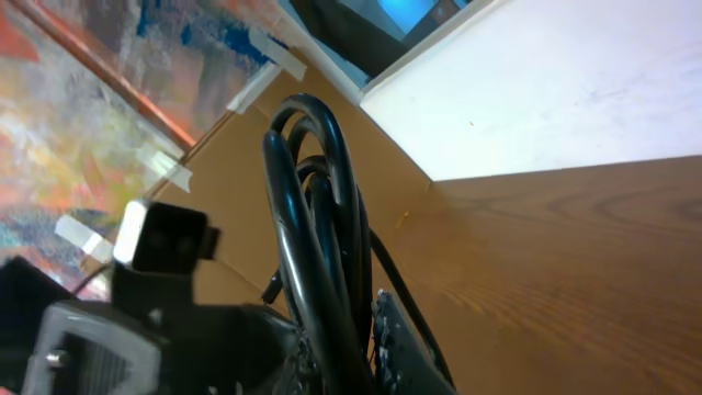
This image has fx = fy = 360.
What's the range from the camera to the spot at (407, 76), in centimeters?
I'd estimate 85.2 centimeters.

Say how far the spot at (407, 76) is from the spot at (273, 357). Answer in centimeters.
Around 76.9 centimeters.

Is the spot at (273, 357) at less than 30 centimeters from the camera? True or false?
true

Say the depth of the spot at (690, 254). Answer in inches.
Depth: 17.3 inches.

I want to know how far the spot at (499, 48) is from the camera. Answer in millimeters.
It's roughly 616 millimeters from the lens.

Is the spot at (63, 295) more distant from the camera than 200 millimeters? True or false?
true

